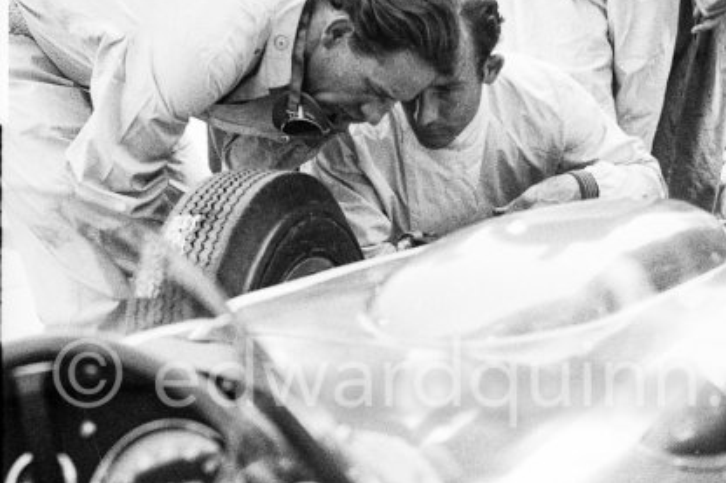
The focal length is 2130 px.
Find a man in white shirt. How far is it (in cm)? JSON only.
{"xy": [480, 147], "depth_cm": 416.9}
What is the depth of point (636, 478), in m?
2.965
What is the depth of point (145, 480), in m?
2.603
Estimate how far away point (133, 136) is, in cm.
371.7
